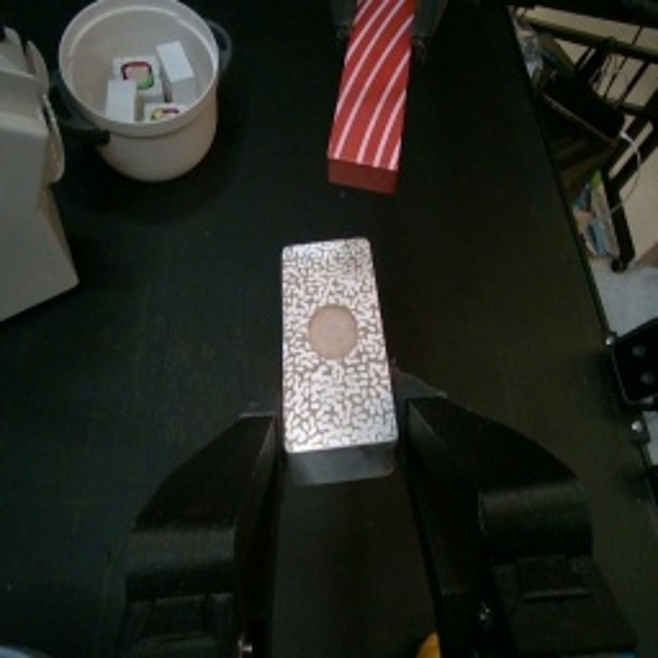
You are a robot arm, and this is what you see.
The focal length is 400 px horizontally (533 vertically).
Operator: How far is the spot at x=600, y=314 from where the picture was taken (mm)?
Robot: 334mm
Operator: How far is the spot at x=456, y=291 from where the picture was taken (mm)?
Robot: 325mm
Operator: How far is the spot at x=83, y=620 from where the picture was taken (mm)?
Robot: 216mm
